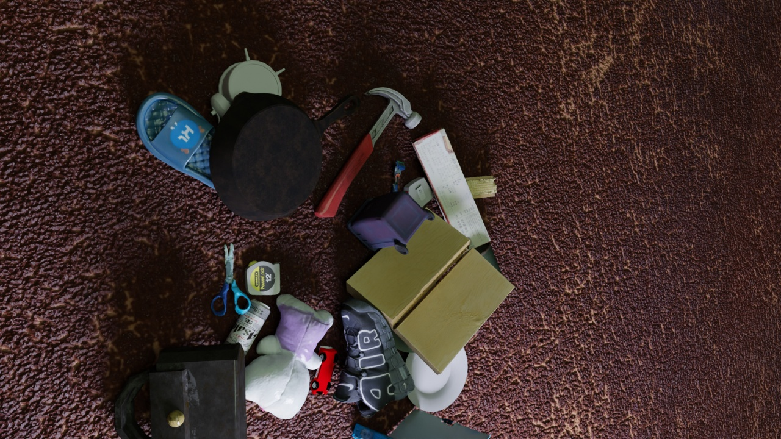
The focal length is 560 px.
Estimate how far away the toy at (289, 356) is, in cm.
101.7
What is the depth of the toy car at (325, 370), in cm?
108.4
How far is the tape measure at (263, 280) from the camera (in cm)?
102.9
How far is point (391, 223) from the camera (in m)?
1.041
